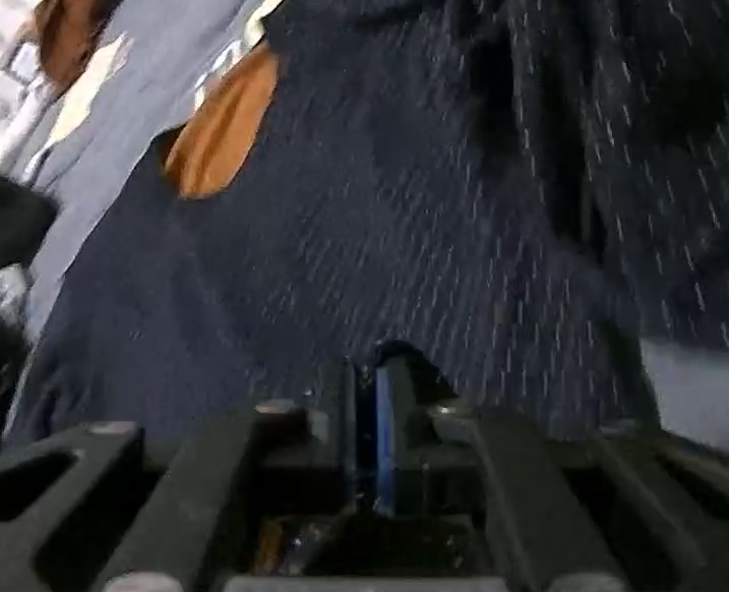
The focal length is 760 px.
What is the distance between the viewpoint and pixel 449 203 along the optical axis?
0.303 m

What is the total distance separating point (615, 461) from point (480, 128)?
0.795ft

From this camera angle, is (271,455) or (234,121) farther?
(234,121)

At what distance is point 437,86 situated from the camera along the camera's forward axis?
12.97 inches

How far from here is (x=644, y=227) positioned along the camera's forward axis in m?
0.215

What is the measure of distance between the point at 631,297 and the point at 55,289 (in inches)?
25.36

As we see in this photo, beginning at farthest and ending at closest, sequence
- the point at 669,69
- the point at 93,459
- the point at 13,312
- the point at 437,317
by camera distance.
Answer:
1. the point at 13,312
2. the point at 437,317
3. the point at 669,69
4. the point at 93,459

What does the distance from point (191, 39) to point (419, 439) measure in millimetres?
717

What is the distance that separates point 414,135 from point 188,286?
199mm

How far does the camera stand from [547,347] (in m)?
0.253

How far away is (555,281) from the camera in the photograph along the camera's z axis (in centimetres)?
26.2

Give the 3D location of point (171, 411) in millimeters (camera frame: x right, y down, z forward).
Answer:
(-108, 66, 414)

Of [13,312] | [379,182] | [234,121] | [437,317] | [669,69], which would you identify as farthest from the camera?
[13,312]

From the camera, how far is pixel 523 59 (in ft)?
0.851

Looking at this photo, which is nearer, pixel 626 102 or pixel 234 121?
pixel 626 102

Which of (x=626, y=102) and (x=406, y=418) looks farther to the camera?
(x=626, y=102)

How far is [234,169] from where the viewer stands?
19.86 inches

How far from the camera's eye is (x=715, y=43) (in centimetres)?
20.9

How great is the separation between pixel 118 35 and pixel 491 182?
0.947 m

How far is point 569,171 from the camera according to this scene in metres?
0.244

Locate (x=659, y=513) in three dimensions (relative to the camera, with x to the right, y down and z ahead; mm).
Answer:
(29, 23, 70)

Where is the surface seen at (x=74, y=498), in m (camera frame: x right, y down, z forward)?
(-0.030, 0.022, 0.074)
